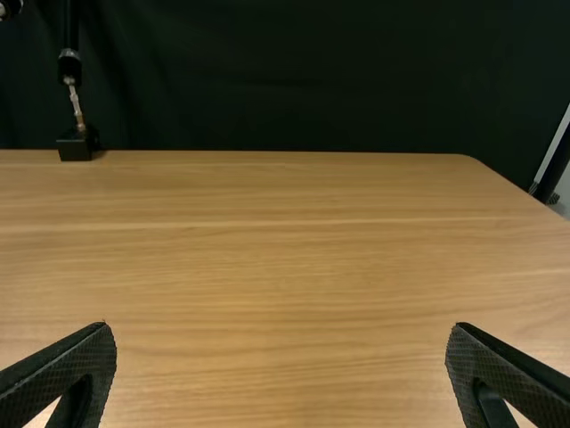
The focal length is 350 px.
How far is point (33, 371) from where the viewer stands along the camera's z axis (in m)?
0.067

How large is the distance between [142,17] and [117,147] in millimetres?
258

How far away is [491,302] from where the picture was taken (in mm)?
328

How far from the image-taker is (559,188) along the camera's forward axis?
0.884 metres

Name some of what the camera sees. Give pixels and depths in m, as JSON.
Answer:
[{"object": "dark curtain", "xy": [312, 71], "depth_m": 0.663}]

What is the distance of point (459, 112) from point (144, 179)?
0.628m

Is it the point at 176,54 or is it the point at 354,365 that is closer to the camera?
the point at 354,365

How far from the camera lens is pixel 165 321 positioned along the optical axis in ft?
0.941

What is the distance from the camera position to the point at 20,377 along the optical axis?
6.4 centimetres

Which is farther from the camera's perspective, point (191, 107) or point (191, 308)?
point (191, 107)

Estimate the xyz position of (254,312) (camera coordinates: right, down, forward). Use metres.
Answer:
(-0.022, 0.084, 0.301)

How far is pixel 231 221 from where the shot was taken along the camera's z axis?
0.422m

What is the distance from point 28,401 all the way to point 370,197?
0.471m

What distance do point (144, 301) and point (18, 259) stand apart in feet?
0.496

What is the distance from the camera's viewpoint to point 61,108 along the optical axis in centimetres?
66.9

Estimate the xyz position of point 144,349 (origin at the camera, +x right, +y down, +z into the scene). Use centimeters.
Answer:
(-10.3, 10.3, 26.2)

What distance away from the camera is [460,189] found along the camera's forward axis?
0.538m

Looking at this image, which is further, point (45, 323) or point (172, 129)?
point (172, 129)
